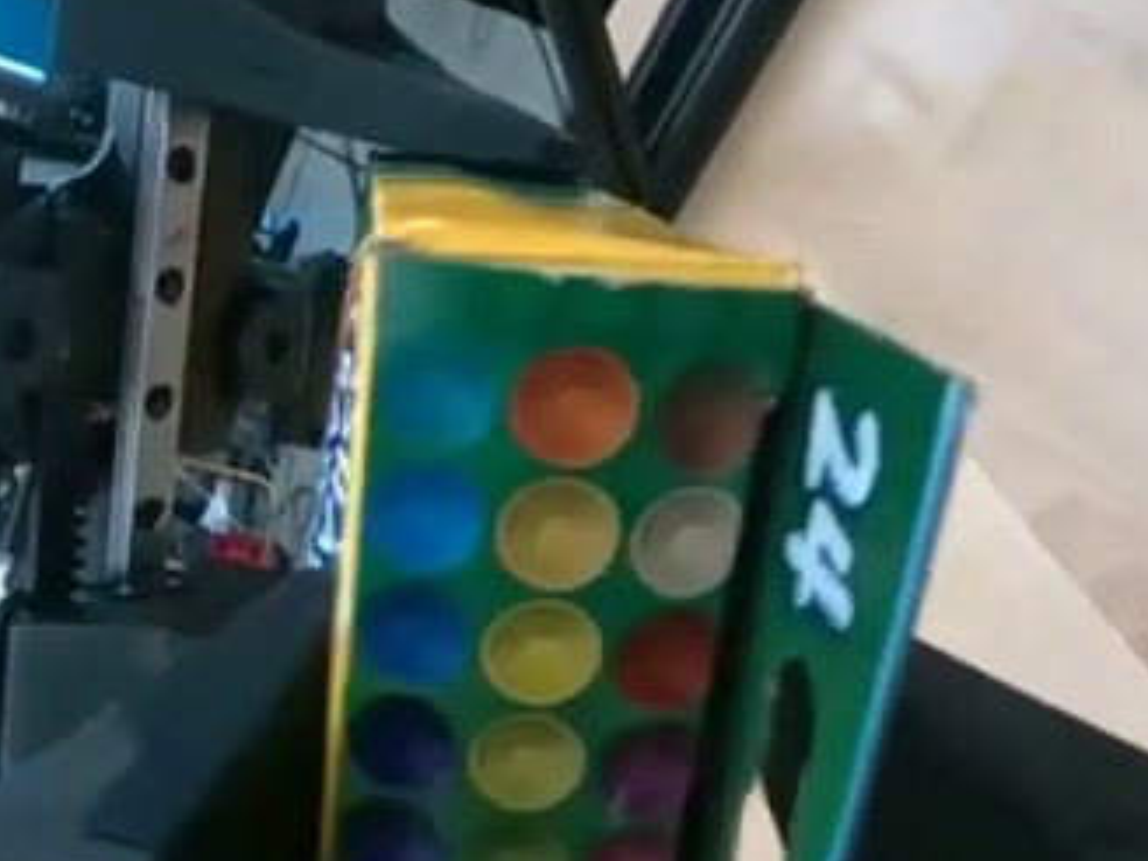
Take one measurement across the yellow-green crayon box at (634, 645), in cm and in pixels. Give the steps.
Real size ~ 3.5 cm
Edge pixels: (338, 598), (891, 686)
Size in the image = sqrt((891 - 338)**2 + (686 - 598)**2) = 560 px
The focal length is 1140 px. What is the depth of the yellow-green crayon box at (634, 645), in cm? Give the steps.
Distance from the camera = focal length * real size / size in the image = 1140 * 3.5 / 560 = 7.1 cm
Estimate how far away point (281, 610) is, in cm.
9.6
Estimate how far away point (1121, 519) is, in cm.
25.6
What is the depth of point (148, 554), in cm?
20.0
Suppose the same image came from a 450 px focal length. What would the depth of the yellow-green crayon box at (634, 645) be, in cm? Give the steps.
Distance from the camera = focal length * real size / size in the image = 450 * 3.5 / 560 = 2.8 cm
